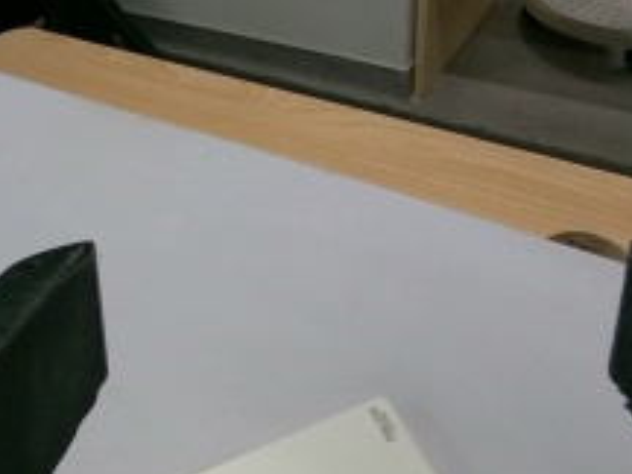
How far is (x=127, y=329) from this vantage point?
29.9 centimetres

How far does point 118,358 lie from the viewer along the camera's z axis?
287 millimetres

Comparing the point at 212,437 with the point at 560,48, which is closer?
the point at 212,437

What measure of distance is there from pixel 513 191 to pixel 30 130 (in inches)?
12.72

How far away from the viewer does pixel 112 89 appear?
50.2 cm

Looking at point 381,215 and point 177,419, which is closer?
point 177,419

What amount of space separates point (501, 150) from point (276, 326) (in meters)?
0.209

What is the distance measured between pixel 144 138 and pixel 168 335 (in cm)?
16.9

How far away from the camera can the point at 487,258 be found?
1.050ft

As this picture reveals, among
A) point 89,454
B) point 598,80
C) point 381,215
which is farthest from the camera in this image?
point 598,80

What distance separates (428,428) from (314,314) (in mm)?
76

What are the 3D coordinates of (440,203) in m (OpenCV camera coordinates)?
(0.074, -0.020, 0.384)

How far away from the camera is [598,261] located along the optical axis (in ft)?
1.033

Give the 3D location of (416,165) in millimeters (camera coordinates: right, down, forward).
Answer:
(65, -46, 411)

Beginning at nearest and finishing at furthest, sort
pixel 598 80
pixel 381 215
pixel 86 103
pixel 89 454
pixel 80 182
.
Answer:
pixel 89 454 < pixel 381 215 < pixel 80 182 < pixel 86 103 < pixel 598 80

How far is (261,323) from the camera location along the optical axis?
0.298 metres

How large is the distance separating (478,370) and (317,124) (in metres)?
0.234

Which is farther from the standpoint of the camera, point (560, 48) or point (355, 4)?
point (560, 48)

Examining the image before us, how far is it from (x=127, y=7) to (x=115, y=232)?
1.699 m

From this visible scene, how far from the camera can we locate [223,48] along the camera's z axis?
174.0cm

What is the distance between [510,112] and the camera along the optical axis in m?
1.518

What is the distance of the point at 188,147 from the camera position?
40.6 centimetres

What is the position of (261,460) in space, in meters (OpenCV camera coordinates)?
(-0.019, 0.078, 0.222)
